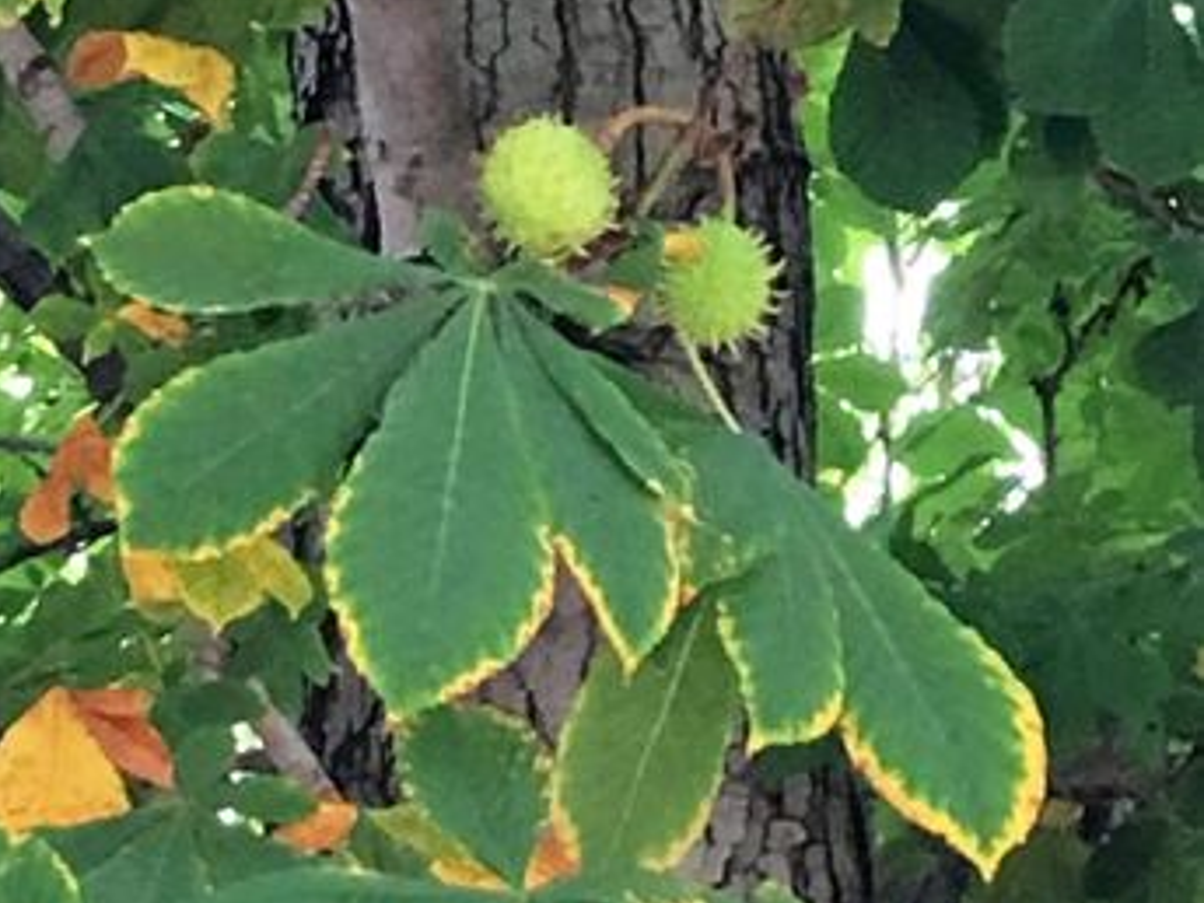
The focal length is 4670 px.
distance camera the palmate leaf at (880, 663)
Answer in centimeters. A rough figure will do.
That's 179 centimeters.
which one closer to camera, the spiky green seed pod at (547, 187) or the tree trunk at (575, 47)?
The spiky green seed pod is closer to the camera.
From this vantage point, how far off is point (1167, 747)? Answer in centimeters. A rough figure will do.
I'd say 281 centimeters.
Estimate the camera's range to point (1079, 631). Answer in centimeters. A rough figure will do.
Roughly 263 centimeters from the viewpoint.
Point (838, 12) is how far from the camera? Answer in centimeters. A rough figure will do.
Close to 227 centimeters.
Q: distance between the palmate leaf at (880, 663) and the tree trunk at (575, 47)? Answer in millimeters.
Somewhere around 720 millimeters.
